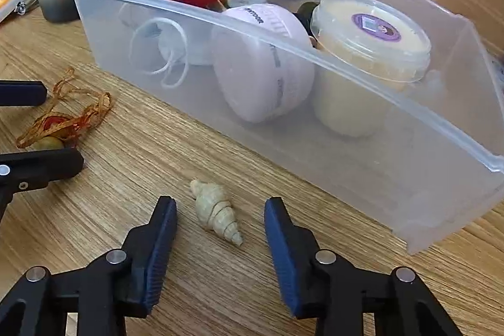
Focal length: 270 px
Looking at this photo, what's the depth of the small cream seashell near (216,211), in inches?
4.6 in
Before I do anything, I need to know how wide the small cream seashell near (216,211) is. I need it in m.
0.017 m
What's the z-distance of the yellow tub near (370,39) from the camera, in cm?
11.0 cm
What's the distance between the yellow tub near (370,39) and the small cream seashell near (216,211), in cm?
10.8 cm
